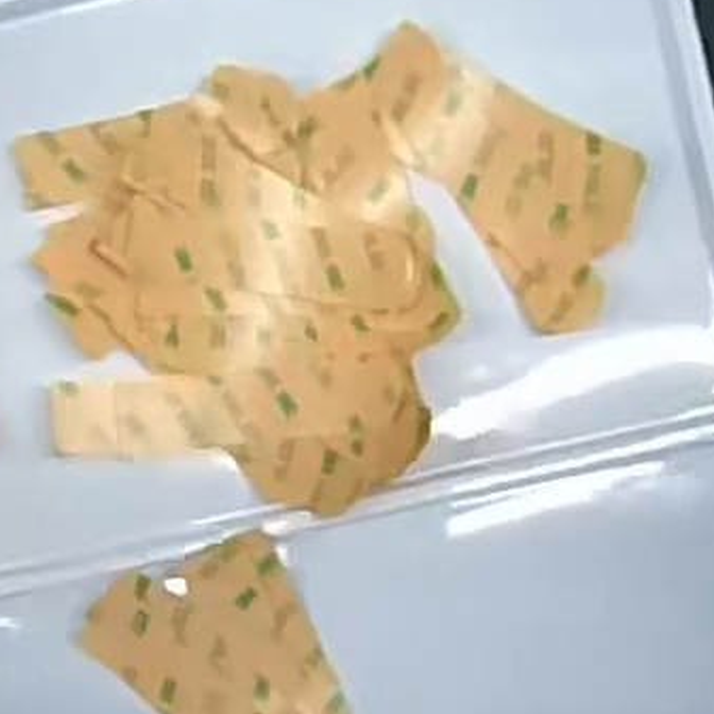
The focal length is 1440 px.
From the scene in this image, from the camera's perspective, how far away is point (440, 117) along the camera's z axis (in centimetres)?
40.5

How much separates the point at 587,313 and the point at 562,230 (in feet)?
0.078

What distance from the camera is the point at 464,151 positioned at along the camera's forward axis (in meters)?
0.405

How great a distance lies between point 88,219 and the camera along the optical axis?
39.4cm

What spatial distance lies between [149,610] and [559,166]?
166 mm

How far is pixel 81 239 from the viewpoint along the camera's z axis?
1.290 feet

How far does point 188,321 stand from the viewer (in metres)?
0.395

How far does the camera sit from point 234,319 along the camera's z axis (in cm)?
39.8

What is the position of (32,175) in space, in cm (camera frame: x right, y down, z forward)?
(-9.0, -5.0, 39.8)

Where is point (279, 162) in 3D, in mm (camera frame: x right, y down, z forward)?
(-21, -53, 398)

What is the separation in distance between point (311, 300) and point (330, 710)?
0.369 ft

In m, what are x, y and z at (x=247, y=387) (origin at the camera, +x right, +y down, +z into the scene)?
(-0.030, 0.008, 0.397)

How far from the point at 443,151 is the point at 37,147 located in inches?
4.41

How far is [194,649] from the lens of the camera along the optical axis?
394 mm

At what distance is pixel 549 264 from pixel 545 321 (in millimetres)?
16

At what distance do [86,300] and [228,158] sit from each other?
56 millimetres

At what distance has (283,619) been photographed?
1.291 feet

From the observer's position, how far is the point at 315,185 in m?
0.401
